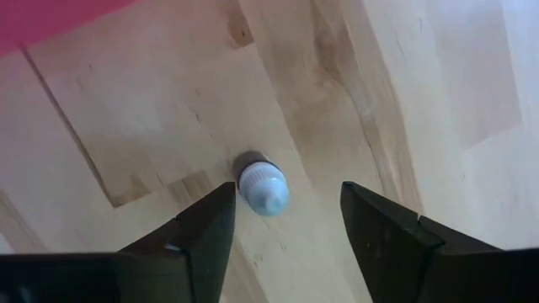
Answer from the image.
In this image, is the white cap narrower than 1 centimetre? no
